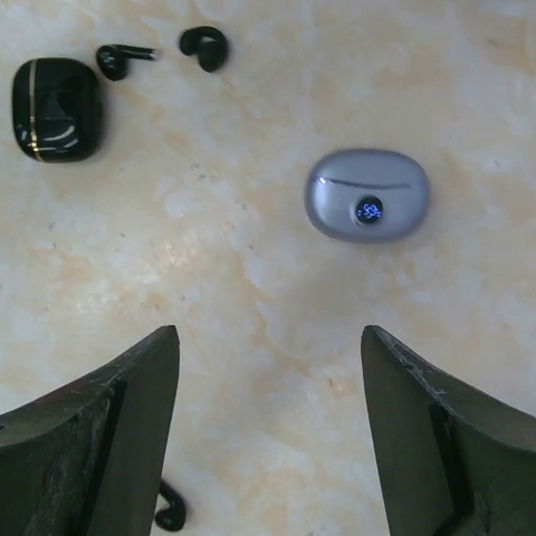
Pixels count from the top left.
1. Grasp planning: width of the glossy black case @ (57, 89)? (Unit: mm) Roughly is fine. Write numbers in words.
Forty-four millimetres
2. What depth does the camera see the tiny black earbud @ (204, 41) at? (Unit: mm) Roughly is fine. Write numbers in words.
Two hundred fifty-six millimetres
